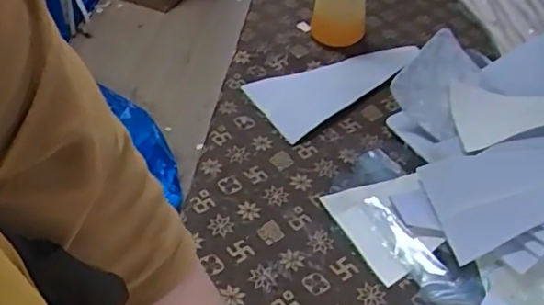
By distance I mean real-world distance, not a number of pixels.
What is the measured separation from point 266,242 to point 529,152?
26.1 centimetres

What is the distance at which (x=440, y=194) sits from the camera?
519 millimetres

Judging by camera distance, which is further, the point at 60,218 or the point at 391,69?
the point at 391,69

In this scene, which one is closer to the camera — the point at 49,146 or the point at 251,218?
the point at 49,146

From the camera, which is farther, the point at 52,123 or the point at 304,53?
the point at 304,53

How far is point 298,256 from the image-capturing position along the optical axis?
489 mm

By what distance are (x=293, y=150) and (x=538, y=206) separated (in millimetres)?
241

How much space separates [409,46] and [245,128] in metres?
0.251

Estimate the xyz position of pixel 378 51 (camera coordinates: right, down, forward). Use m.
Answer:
(0.136, -0.129, 0.695)

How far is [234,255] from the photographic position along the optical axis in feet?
1.603

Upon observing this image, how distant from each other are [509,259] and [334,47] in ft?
1.118

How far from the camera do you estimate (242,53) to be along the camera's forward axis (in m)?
0.680

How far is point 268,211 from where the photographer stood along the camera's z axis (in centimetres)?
52.7

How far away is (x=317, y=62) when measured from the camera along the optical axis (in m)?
0.676

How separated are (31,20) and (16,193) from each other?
0.194 feet

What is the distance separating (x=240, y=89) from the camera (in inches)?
25.34

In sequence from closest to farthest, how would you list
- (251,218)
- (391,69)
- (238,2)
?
(251,218) → (391,69) → (238,2)

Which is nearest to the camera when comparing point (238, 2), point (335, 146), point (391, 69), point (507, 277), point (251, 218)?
point (507, 277)

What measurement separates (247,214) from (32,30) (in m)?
0.358

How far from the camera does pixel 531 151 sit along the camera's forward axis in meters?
0.513

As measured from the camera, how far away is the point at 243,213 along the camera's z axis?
0.523 meters

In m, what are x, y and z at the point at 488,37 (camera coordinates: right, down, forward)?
(0.286, -0.153, 0.719)

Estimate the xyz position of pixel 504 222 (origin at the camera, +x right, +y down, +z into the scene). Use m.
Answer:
(0.205, 0.062, 0.479)
